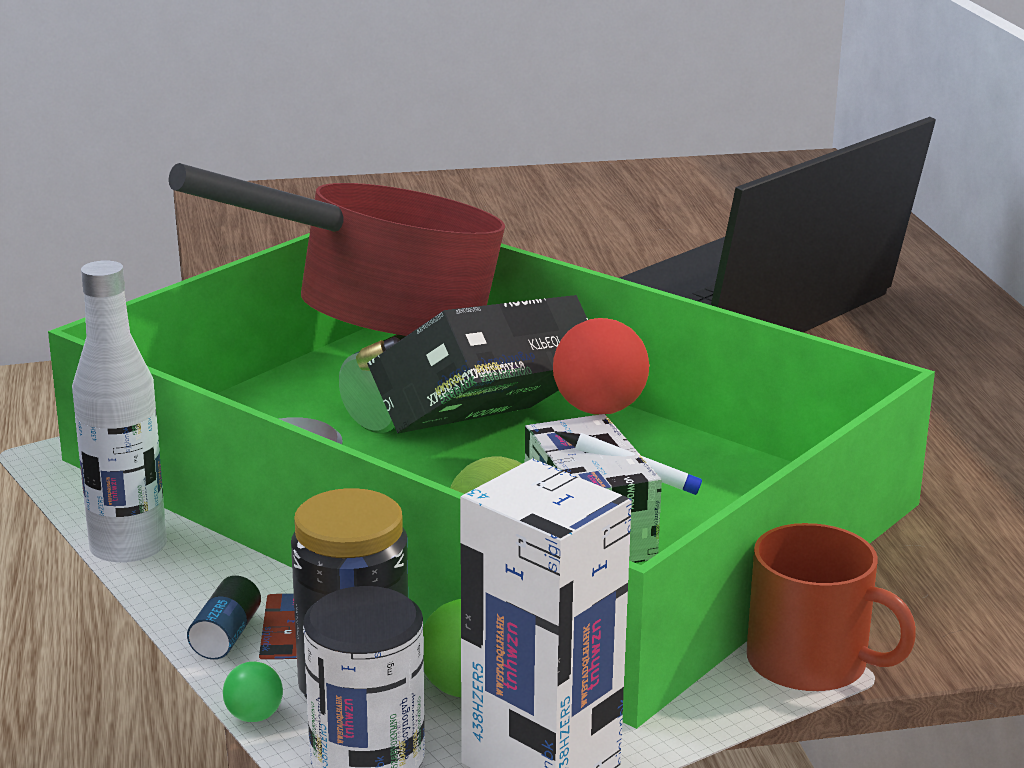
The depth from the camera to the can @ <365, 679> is 1.1 metres.
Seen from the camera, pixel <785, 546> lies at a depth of 1.3 metres.
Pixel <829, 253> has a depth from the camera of 1.8 metres.
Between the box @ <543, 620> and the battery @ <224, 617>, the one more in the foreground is the box.
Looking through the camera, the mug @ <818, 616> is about 1.2 metres away.
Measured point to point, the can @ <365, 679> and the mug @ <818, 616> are 0.3 metres apart.
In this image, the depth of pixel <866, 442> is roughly 1.4 metres.
